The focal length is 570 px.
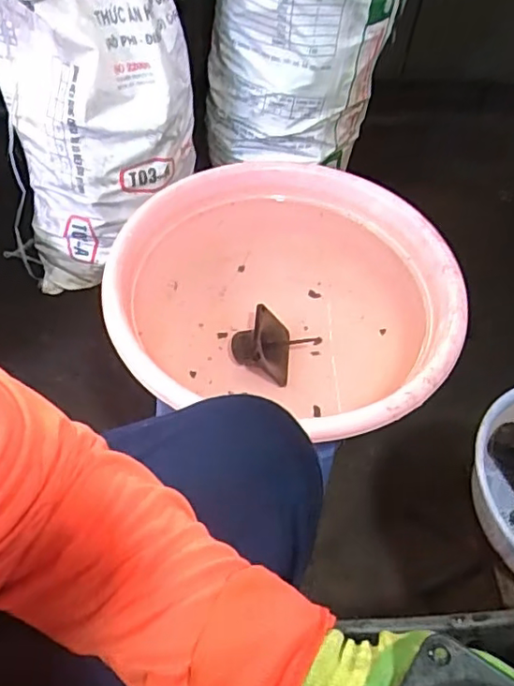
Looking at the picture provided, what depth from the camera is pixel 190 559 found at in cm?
30.9

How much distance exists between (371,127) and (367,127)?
0.015 m

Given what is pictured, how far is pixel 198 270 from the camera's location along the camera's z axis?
0.791 meters

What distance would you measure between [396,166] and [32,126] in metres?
1.112

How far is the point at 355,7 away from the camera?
3.749ft

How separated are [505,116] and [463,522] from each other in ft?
3.958

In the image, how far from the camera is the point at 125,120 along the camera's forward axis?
44.77 inches

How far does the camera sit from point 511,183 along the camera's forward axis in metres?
1.779

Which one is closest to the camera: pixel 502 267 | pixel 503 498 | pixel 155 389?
pixel 155 389

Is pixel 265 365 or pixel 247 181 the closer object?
pixel 265 365

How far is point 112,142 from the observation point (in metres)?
1.157

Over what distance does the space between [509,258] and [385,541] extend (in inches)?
45.91

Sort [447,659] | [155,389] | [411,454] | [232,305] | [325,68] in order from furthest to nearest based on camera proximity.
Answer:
[325,68] → [411,454] → [232,305] → [155,389] → [447,659]

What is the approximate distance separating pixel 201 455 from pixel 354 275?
462 mm

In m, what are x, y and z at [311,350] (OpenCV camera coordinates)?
(0.072, 0.009, 0.761)

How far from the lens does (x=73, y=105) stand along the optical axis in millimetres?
1104

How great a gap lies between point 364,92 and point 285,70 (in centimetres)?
23.8

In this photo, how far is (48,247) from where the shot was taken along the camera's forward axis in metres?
1.331

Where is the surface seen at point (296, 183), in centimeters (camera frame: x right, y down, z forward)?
(5.6, -22.9, 83.2)

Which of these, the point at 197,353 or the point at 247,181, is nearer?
the point at 197,353

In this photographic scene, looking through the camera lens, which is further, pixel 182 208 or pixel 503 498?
pixel 182 208

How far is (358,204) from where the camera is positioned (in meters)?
0.820

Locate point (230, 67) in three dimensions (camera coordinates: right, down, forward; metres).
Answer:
(-0.059, -0.620, 1.304)
